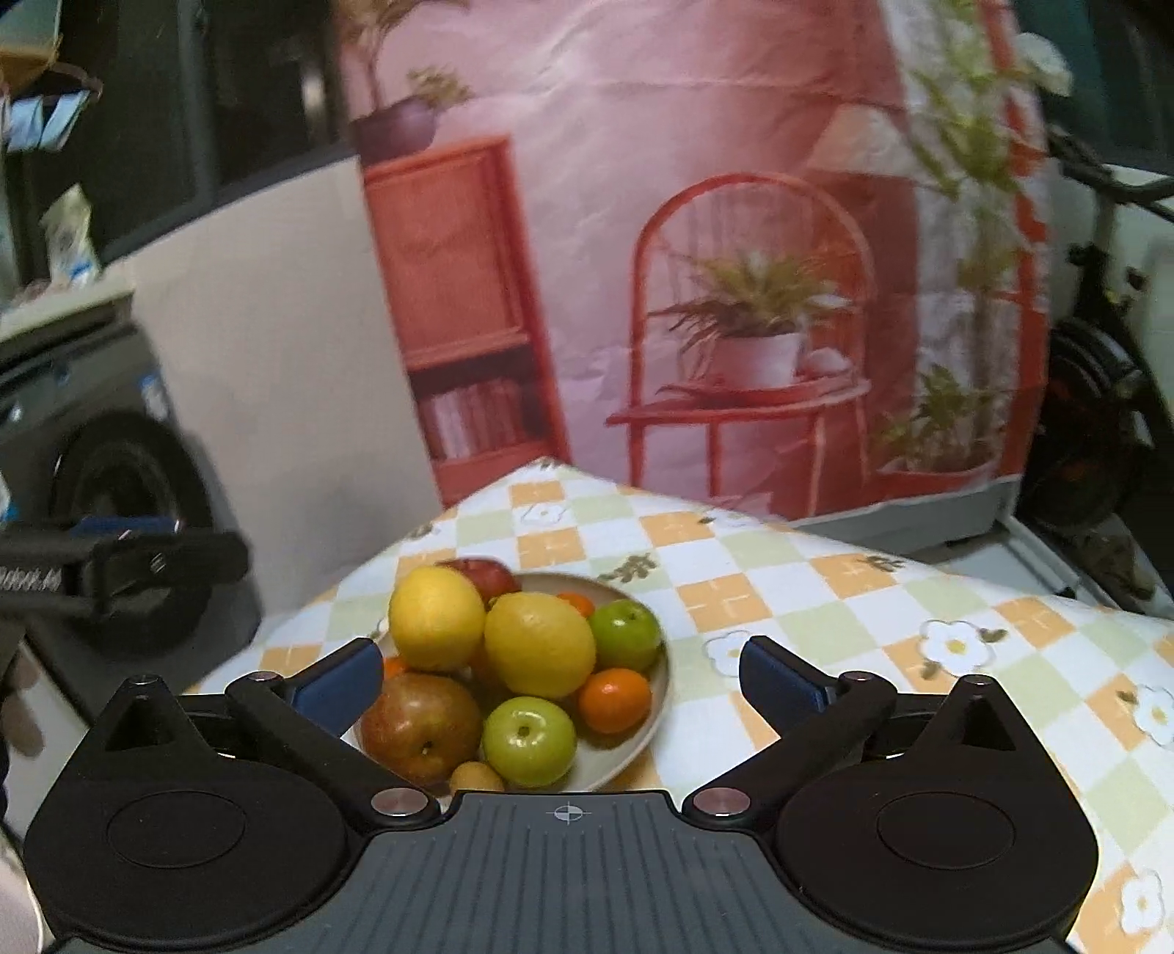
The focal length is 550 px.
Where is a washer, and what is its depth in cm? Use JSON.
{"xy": [110, 470], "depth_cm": 81.3}
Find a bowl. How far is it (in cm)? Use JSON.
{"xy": [646, 722], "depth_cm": 27.6}
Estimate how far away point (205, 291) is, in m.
0.908
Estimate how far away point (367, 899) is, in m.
0.041
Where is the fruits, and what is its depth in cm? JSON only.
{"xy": [539, 652], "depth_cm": 26.9}
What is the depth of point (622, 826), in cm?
5.4
